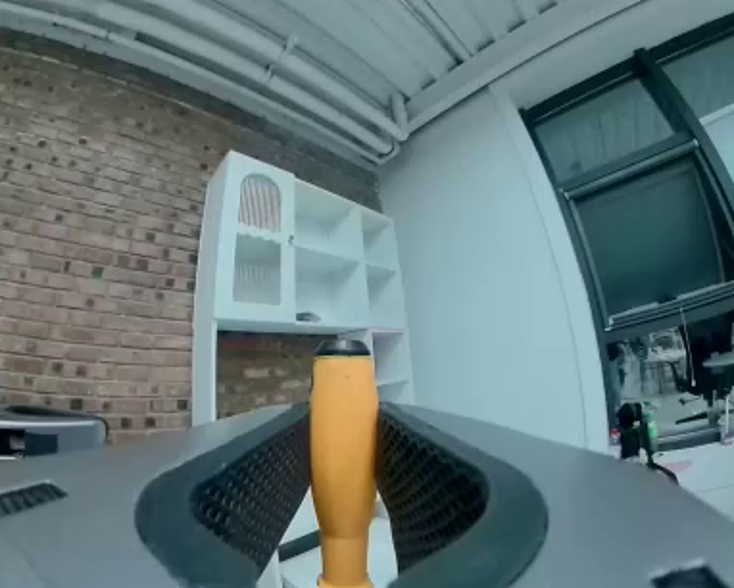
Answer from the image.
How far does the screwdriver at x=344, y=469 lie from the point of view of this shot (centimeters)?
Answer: 10.0 cm
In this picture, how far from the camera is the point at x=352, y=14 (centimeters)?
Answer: 123.7 cm
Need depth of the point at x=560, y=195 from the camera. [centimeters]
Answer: 150.3 cm
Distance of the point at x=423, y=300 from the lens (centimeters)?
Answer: 180.8 cm
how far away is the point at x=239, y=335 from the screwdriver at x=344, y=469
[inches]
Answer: 47.7 in
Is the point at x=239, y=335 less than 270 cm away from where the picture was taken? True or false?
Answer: true
